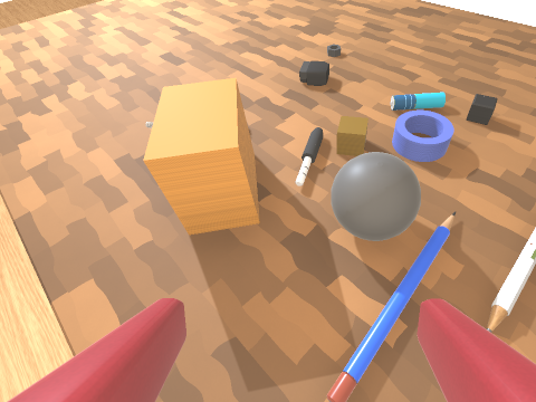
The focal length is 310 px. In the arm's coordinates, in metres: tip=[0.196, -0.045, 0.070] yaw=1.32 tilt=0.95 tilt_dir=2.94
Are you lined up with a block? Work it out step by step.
Block: at (204, 156)
Spot straight below the gripper: (312, 373)
Gap right in the image ≈ -0.056 m
Gap up in the image ≈ 0.094 m
Image right, in the arm's axes = (cos(yaw), sin(yaw)) = (cos(1.32), sin(1.32)) = (0.248, 0.969)
Image up, in the arm's axes = (-sin(yaw), cos(yaw)) = (-0.969, 0.248)
Move = gap right × image right + gap up × image up = -0.056 × (0.248, 0.969) + 0.094 × (-0.969, 0.248) = (-0.105, -0.031) m
Goal = tip + move = (0.196, -0.045) + (-0.105, -0.031) = (0.091, -0.076) m
Length of the move = √((-0.105)² + (-0.031)²) = 0.109 m
Lined up (within 0.02 m)? 0.109 ≥ 0.02, so no
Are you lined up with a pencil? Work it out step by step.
Pencil: at (524, 265)
Spot straight below the gripper: (312, 373)
Gap right in the image ≈ 0.128 m
Gap up in the image ≈ 0.054 m
Image right, in the arm's axes = (cos(yaw), sin(yaw)) = (cos(1.32), sin(1.32)) = (0.248, 0.969)
Image up, in the arm's axes = (-sin(yaw), cos(yaw)) = (-0.969, 0.248)
Move = gap right × image right + gap up × image up = 0.128 × (0.248, 0.969) + 0.054 × (-0.969, 0.248) = (-0.021, 0.137) m
Goal = tip + move = (0.196, -0.045) + (-0.021, 0.137) = (0.175, 0.092) m
Length of the move = √((-0.021)² + 0.137²) = 0.139 m
Lined up (within 0.02 m)? 0.139 ≥ 0.02, so no
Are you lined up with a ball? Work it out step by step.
Ball: at (375, 195)
Spot straight below the gripper: (312, 373)
Gap right in the image ≈ 0.038 m
Gap up in the image ≈ 0.078 m
Image right, in the arm's axes = (cos(yaw), sin(yaw)) = (cos(1.32), sin(1.32)) = (0.248, 0.969)
Image up, in the arm's axes = (-sin(yaw), cos(yaw)) = (-0.969, 0.248)
Move = gap right × image right + gap up × image up = 0.038 × (0.248, 0.969) + 0.078 × (-0.969, 0.248) = (-0.066, 0.056) m
Goal = tip + move = (0.196, -0.045) + (-0.066, 0.056) = (0.130, 0.011) m
Length of the move = √((-0.066)² + 0.056²) = 0.087 m
Lined up (within 0.02 m)? 0.087 ≥ 0.02, so no
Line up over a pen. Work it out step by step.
Pen: at (389, 316)
Spot straight below the gripper: (312, 373)
Gap right in the image ≈ 0.042 m
Gap up in the image ≈ 0.025 m
Image right, in the arm's axes = (cos(yaw), sin(yaw)) = (cos(1.32), sin(1.32)) = (0.248, 0.969)
Image up, in the arm's axes = (-sin(yaw), cos(yaw)) = (-0.969, 0.248)
Move = gap right × image right + gap up × image up = 0.042 × (0.248, 0.969) + 0.025 × (-0.969, 0.248) = (-0.014, 0.047) m
Goal = tip + move = (0.196, -0.045) + (-0.014, 0.047) = (0.182, 0.002) m
Length of the move = √((-0.014)² + 0.047²) = 0.049 m
Lined up already (within 0.02 m)? 0.049 ≥ 0.02, so no
